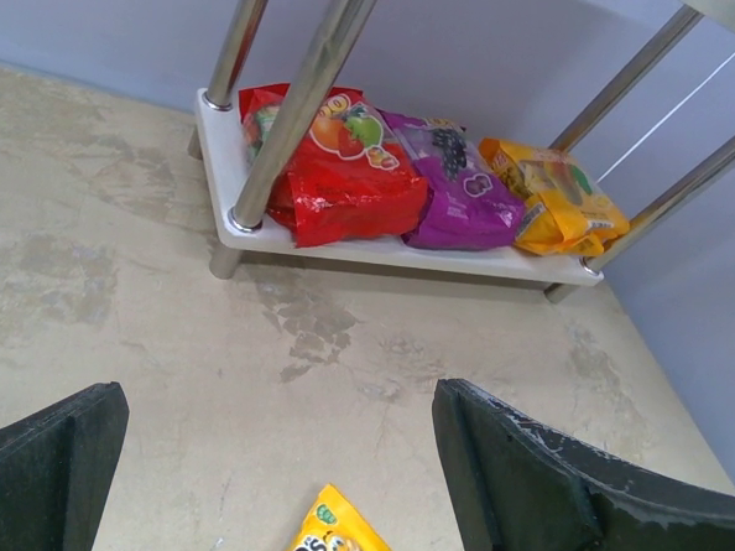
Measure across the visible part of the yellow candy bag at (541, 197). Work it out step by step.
Physical size ~ 18.2 cm
Opposite edges: (491, 139), (591, 255)
Apparent size = sqrt((591 - 491)**2 + (255 - 139)**2) = 153 px
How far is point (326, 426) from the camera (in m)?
0.44
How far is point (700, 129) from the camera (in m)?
0.75
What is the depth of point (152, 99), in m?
0.60
